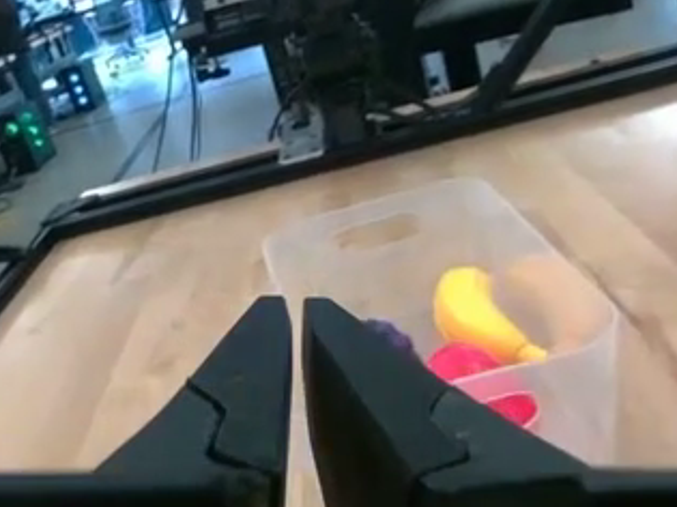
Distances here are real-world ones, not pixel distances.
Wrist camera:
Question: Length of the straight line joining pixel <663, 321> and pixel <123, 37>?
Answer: Somewhere around 184.6 in.

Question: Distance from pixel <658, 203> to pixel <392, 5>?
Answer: 26.1 in

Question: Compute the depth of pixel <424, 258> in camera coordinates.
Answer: It's roughly 18.8 in from the lens.

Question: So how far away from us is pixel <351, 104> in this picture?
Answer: Roughly 29.1 in.

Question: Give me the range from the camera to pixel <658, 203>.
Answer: 20.4 in or so.

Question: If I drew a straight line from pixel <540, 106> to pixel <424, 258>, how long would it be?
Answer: Estimated: 12.8 in.

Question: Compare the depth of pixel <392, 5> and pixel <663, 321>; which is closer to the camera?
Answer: Pixel <663, 321> is closest.

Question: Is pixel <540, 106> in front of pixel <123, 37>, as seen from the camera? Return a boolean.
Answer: True

